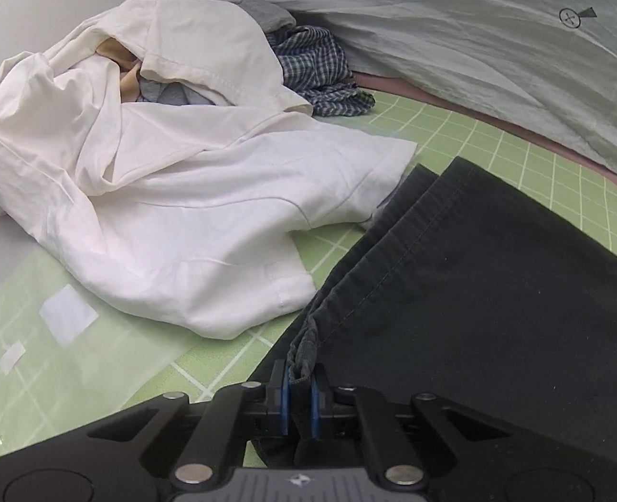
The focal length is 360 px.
Input: Give me the range from the camera to the spot at pixel (x=530, y=473). Answer in centimetres. Leave out the unit.
Output: 5.0
Input: Given the spot at pixel (x=446, y=136) and the spot at pixel (x=41, y=75), return the one closer to the camera.
Output: spot at pixel (x=41, y=75)
Input: Where along the depth axis is the spot at pixel (x=322, y=68), counting from the camera, in centimetres? Leave out the unit.
Output: 46.3
Input: Please compute the straight-line distance between the spot at pixel (x=54, y=73) and the spot at pixel (x=239, y=235). Answer in centimetres. Leave out the unit.
Output: 33.5
Input: please estimate depth for the spot at pixel (x=111, y=265)
Answer in centimetres. Leave out the unit.
Output: 23.4
Input: what is distance of the spot at pixel (x=239, y=235) to the camera
Answer in centimetres. Leave out the unit.
Output: 22.0
